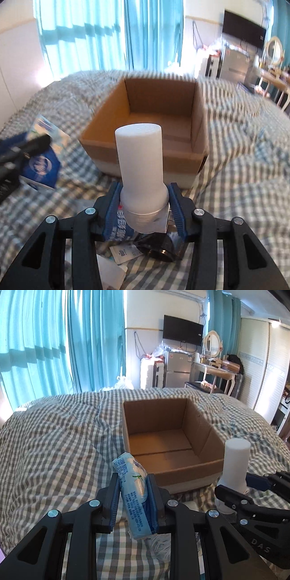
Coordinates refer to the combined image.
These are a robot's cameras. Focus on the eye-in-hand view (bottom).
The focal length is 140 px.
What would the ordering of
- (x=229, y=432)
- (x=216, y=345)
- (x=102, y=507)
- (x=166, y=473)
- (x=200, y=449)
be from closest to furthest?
(x=102, y=507)
(x=166, y=473)
(x=200, y=449)
(x=229, y=432)
(x=216, y=345)

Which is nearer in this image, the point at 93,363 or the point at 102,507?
the point at 102,507

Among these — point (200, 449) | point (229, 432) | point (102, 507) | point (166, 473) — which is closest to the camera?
point (102, 507)

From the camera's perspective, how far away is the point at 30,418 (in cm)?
35.8

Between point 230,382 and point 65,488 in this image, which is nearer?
point 65,488

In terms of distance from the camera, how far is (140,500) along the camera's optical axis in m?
0.09

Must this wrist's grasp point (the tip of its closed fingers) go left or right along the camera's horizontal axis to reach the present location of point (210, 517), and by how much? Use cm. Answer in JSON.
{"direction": "right", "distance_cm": 4.8}

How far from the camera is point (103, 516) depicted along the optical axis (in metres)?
0.06

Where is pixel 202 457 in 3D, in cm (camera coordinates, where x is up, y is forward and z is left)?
(-5.5, 32.8, -14.8)

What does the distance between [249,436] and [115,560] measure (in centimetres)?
52.4

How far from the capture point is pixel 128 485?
9.7cm

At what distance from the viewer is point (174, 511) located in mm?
64

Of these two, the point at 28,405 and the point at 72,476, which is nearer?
the point at 72,476

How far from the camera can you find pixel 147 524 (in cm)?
7.4

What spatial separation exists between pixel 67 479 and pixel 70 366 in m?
2.25

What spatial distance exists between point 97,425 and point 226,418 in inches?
20.90

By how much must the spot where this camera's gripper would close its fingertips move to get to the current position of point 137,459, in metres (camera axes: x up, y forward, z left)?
(-0.021, 0.218, 0.006)

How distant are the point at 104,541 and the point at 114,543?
0.01 m

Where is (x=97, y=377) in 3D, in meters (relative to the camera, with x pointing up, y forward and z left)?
(1.002, 2.128, 0.800)

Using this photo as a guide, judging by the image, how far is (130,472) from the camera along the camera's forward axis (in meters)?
0.10

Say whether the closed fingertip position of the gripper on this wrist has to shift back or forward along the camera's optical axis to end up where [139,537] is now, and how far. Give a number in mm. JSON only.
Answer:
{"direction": "back", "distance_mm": 56}

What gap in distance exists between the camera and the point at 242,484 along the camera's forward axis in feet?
0.44

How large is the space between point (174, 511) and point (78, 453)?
29.7 centimetres

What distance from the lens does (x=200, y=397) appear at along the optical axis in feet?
2.10

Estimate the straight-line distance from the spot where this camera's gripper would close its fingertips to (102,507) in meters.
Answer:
0.06

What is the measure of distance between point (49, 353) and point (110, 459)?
1574 mm

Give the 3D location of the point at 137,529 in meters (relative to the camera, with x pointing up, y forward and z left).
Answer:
(-0.061, 0.074, 0.003)
